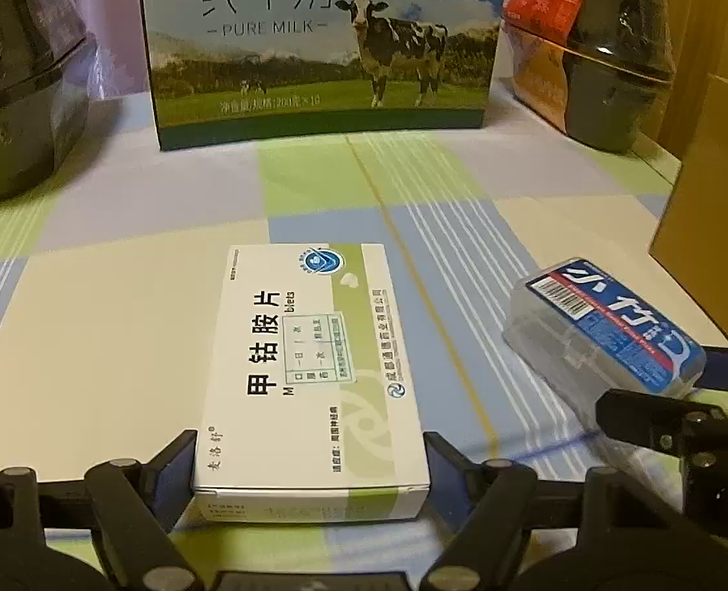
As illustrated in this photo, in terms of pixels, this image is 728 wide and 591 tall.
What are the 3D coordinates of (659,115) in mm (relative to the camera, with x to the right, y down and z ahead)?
(503, -305, 672)

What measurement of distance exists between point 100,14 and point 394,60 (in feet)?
3.380

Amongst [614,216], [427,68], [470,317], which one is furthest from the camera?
[427,68]

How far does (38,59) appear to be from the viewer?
236 millimetres

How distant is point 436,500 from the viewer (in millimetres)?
127

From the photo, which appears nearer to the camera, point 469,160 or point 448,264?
point 448,264

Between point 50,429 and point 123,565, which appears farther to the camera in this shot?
point 50,429

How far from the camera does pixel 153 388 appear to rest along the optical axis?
17.8 centimetres

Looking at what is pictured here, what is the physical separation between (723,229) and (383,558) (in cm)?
24.6

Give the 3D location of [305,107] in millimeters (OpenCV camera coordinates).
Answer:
(-41, -140, 342)

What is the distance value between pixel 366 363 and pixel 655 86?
0.378 meters

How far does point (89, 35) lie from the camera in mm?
325

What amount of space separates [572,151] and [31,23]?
17.01 inches

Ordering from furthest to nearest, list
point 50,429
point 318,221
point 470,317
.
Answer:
point 318,221, point 470,317, point 50,429

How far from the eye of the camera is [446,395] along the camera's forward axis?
0.189m

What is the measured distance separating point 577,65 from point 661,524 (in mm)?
399

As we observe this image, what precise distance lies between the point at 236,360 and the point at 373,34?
0.884ft

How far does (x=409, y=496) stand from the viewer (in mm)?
130

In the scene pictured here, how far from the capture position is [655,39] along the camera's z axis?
32.6cm

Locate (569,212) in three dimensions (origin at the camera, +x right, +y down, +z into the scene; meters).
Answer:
(0.140, -0.057, 0.308)

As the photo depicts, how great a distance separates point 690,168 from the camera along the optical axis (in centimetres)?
23.4

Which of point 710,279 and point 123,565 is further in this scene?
point 710,279

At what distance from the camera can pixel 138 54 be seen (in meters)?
1.036
